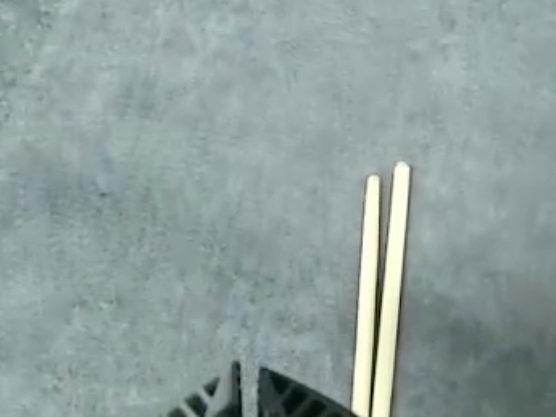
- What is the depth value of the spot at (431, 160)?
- The estimated depth of the spot at (431, 160) from the camera is 9.7 inches.
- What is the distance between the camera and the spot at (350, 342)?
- Relative to the camera, the spot at (350, 342) sits at a depth of 9.0 inches.
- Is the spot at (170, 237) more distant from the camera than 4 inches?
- yes
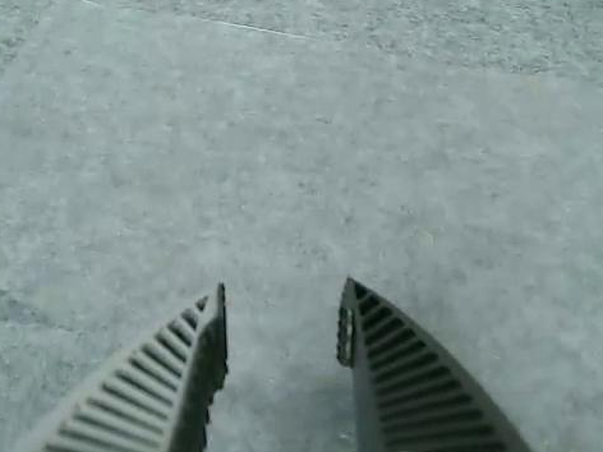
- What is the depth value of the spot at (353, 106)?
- The estimated depth of the spot at (353, 106) from the camera is 12.7 inches.
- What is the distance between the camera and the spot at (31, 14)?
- Relative to the camera, the spot at (31, 14) sits at a depth of 13.3 inches.
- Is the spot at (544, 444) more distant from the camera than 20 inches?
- no
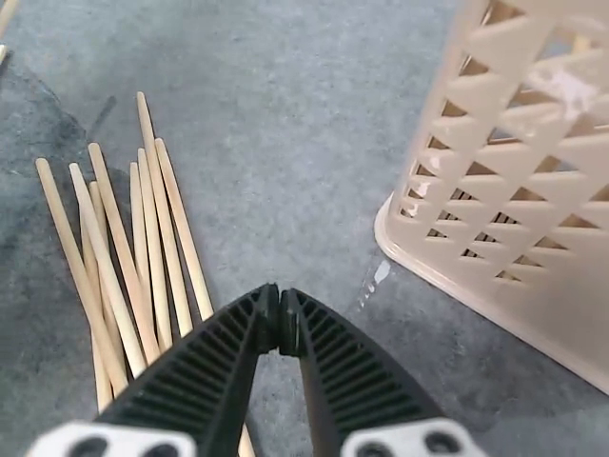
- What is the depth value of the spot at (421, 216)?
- The estimated depth of the spot at (421, 216) from the camera is 6.8 inches.
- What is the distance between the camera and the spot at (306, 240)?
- Relative to the camera, the spot at (306, 240) sits at a depth of 8.4 inches.
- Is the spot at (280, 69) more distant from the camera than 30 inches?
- no
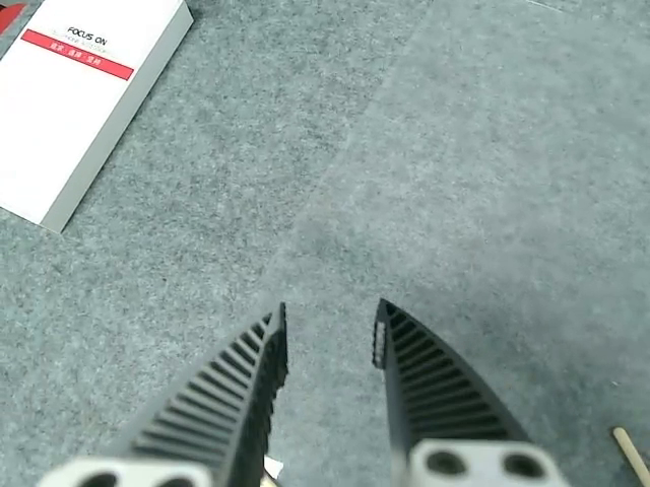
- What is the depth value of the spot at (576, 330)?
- The estimated depth of the spot at (576, 330) from the camera is 10.2 inches.
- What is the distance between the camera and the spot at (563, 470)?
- Relative to the camera, the spot at (563, 470) sits at a depth of 9.5 inches.
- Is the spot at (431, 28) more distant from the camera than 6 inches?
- yes
